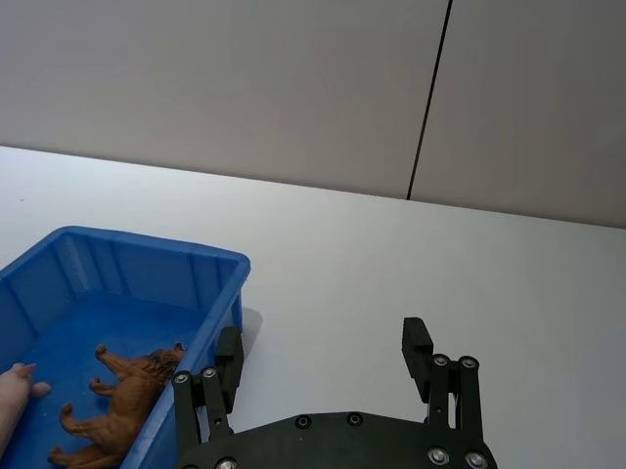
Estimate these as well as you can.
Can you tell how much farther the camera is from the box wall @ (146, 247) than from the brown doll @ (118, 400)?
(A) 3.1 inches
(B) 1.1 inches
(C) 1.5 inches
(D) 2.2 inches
A
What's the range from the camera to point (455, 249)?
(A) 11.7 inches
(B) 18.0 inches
B
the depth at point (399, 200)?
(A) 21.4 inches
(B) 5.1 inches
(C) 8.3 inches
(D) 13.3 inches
A
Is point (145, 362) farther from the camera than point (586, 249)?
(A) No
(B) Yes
A
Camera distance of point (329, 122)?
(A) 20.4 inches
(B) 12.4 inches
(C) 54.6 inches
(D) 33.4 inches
A
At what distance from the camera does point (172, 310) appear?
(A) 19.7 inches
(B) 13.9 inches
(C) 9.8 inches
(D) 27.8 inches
B
